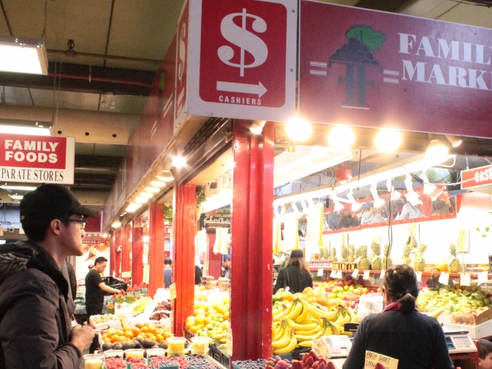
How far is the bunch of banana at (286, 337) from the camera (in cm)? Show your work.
Endpoints: (284, 319), (284, 352)
Physical size ≈ 33.3 cm
Size in pixels = 352 - 319 = 33 px
Focal length ≈ 530 px
Depth = focal length · physical size / size in pixels = 530 · 33.3 / 33 = 534.8 cm
